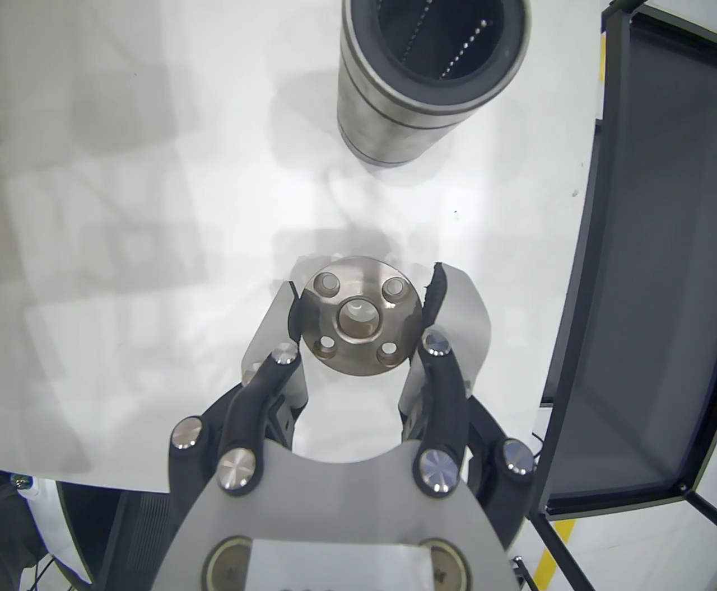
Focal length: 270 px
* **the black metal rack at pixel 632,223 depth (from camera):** 0.345 m
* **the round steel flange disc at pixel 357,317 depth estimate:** 0.109 m
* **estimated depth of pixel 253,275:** 0.146 m
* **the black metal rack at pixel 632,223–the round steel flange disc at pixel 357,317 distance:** 0.479 m
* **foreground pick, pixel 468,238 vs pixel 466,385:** Pixel 466,385
